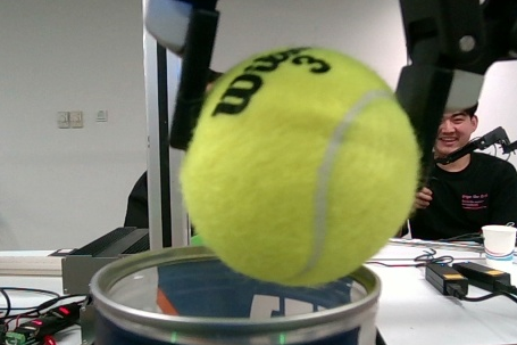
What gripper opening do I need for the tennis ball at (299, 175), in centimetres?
Probably around 6.0 cm.
